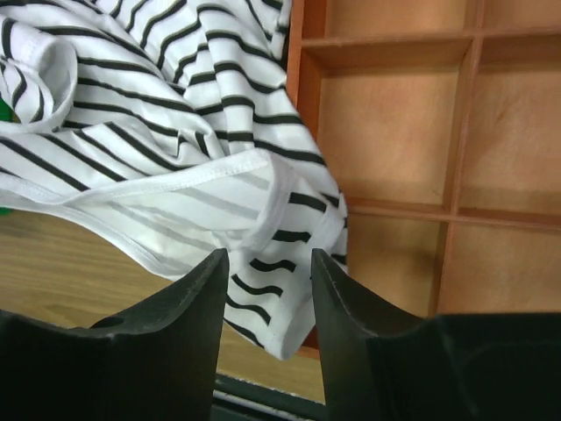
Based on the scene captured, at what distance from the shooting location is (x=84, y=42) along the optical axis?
21.9cm

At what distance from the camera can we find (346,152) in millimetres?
221

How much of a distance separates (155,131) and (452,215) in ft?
0.579

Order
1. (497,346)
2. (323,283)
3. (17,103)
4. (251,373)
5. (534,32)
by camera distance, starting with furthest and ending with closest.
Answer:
(251,373), (17,103), (534,32), (323,283), (497,346)

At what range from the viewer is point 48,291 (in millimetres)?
344

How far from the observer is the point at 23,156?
213 millimetres

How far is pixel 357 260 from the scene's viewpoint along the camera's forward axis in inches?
8.91

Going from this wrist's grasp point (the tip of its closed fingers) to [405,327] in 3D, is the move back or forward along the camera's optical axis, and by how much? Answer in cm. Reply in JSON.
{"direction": "back", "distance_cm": 8.1}

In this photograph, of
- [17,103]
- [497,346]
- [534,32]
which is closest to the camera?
[497,346]

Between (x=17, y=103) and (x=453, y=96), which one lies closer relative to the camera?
(x=453, y=96)

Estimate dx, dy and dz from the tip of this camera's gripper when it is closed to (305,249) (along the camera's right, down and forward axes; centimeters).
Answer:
(1.7, -0.2, 1.7)

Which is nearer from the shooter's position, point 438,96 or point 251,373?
point 438,96

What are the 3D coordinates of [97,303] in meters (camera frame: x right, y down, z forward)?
(-0.174, 0.086, 0.321)

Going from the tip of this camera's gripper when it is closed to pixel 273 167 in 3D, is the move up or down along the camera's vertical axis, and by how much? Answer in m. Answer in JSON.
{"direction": "up", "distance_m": 0.040}

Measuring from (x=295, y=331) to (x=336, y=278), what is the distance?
77 mm

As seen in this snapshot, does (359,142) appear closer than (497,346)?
No

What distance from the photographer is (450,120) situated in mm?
199

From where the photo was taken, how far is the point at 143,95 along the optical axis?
21.1 cm

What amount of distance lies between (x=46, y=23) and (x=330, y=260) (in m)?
0.245

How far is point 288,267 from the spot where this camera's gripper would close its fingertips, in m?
0.023

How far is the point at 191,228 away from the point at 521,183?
0.185 meters

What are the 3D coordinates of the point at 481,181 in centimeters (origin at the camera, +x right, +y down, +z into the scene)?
(11.4, -1.8, 19.6)

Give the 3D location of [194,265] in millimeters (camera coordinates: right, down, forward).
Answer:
(-50, 30, 193)

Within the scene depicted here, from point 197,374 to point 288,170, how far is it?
9.8cm

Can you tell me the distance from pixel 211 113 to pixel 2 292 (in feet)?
1.129

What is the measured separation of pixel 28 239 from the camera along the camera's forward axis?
34.6cm

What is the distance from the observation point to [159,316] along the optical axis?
80mm
